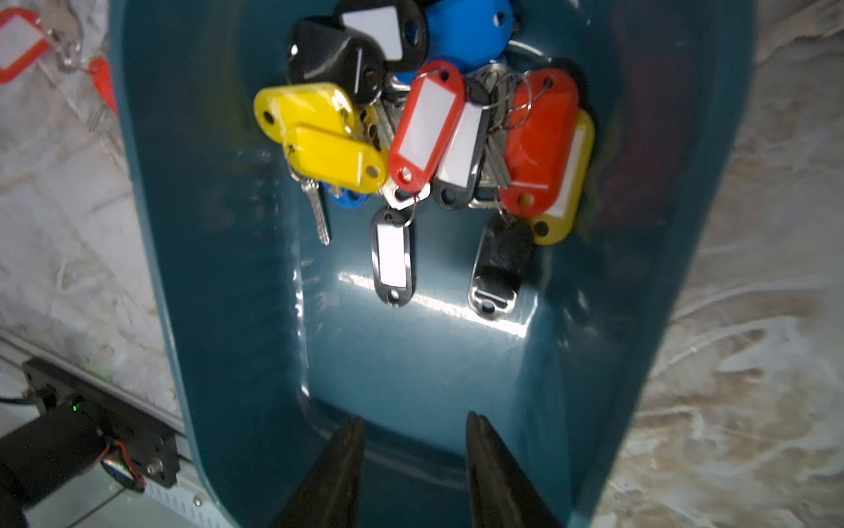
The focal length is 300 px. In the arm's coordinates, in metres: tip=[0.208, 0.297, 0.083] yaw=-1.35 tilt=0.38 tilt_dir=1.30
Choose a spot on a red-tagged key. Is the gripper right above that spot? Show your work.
Red-tagged key: at (438, 86)
Where the gripper would land: (459, 332)
Error right in the image ≈ -0.009 m
Error up in the image ≈ 0.103 m
Image right, in the arm's axes = (cos(yaw), sin(yaw)) = (cos(-1.35), sin(-1.35)) = (0.219, -0.976)
Image up, in the arm's axes = (-sin(yaw), cos(yaw)) = (0.976, 0.219)
Move = error right × image right + error up × image up = -0.009 × (0.219, -0.976) + 0.103 × (0.976, 0.219) = (0.099, 0.031) m
Target = tip + move = (0.208, 0.297) + (0.099, 0.031) = (0.307, 0.328) m
Distance to move = √(0.099² + 0.031²) = 0.104 m
Lined up (within 0.02 m)? 0.104 ≥ 0.02, so no
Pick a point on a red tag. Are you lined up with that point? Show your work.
Red tag: at (98, 68)
Where the gripper would land: (459, 332)
Error right in the image ≈ -0.221 m
Error up in the image ≈ 0.129 m
Image right, in the arm's axes = (cos(yaw), sin(yaw)) = (cos(-1.35), sin(-1.35)) = (0.219, -0.976)
Image up, in the arm's axes = (-sin(yaw), cos(yaw)) = (0.976, 0.219)
Move = error right × image right + error up × image up = -0.221 × (0.219, -0.976) + 0.129 × (0.976, 0.219) = (0.078, 0.244) m
Target = tip + move = (0.208, 0.297) + (0.078, 0.244) = (0.286, 0.541) m
Distance to move = √(0.078² + 0.244²) = 0.256 m
Lined up (within 0.02 m)? 0.256 ≥ 0.02, so no
